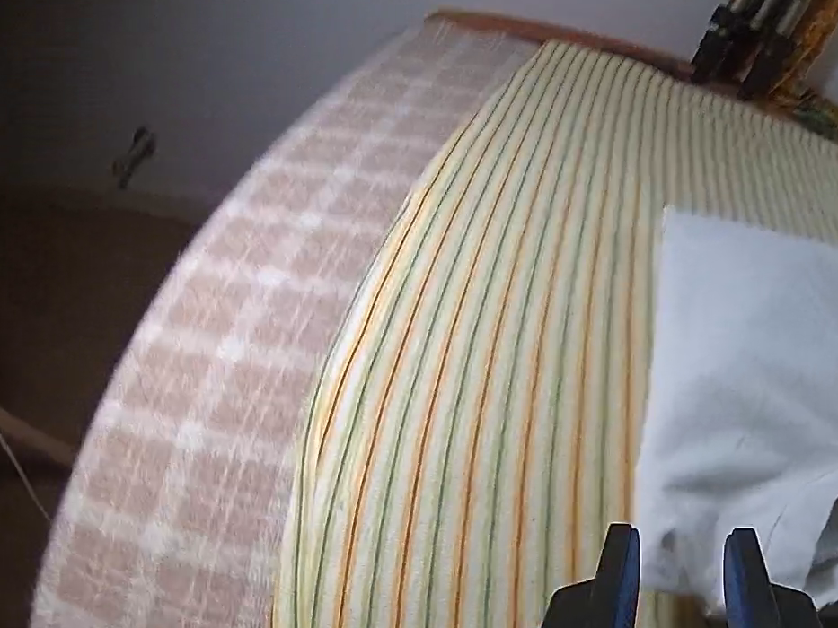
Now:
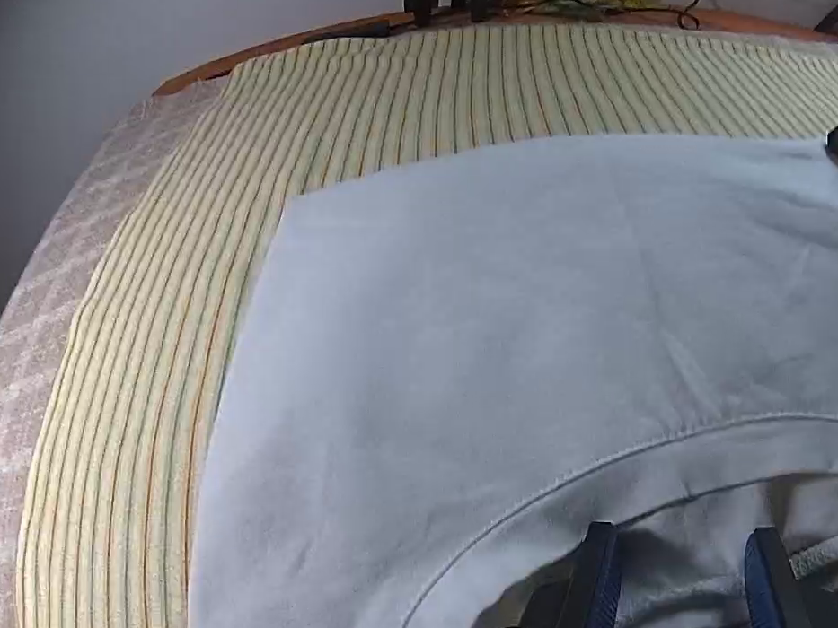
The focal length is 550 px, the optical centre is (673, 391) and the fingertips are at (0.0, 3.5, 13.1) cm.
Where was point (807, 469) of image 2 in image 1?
out of view
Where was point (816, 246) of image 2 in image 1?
out of view
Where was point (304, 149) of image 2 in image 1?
[641, 160]
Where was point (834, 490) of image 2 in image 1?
out of view
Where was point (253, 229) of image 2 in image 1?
[612, 209]
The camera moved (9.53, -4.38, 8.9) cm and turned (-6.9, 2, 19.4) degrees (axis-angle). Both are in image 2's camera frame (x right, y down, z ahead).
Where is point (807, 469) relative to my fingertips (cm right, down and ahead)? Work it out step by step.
In image 1: out of view, so can't triangulate
Depth by eye: about 13.2 cm
Right of the camera = (x - centre x) * depth / focal length = (807 - 673) * 13.2 / 550 = 3.2 cm
Down from the camera = (y - centre y) * depth / focal length = (469 - 391) * 13.2 / 550 = 1.9 cm
From the fingertips = (right, down, depth) - fingertips = (3.2, 1.9, 13.2) - (0.0, 3.5, 13.1) = (3.2, -1.6, 0.1) cm
Between the fingers? maybe
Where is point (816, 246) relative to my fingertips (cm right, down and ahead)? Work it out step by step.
In image 1: out of view, so can't triangulate
Depth by eye: about 18.5 cm
Right of the camera: about 5.1 cm
Down from the camera: about -5.1 cm
From the fingertips = (right, down, depth) - fingertips = (5.1, -5.1, 18.5) - (0.0, 3.5, 13.1) = (5.1, -8.6, 5.4) cm
Between the fingers? no
